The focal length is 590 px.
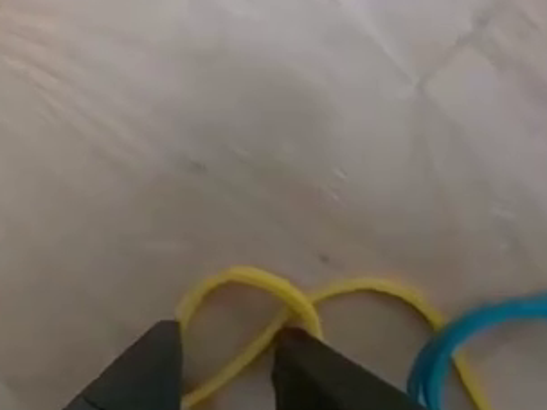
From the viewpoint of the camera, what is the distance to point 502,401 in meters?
0.108

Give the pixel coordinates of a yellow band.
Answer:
(247, 295)

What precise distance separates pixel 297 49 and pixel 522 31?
0.115 feet

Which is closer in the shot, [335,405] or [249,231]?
[335,405]

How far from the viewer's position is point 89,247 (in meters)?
0.101

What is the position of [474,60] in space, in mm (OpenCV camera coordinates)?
(31, -23, 101)

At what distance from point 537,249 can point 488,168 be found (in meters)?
0.016

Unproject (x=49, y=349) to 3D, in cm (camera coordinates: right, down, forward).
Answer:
(-4.2, 2.7, 10.2)

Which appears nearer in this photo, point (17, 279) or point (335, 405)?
point (335, 405)

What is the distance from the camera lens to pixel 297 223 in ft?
0.337

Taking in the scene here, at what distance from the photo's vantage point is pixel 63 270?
101 millimetres

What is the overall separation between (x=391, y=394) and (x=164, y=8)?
69 mm

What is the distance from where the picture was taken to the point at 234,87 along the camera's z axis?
0.326 ft

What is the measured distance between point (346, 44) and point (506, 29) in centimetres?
2.5

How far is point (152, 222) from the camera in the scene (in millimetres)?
101

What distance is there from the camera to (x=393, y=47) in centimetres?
10.0

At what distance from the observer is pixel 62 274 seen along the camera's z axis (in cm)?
10.1
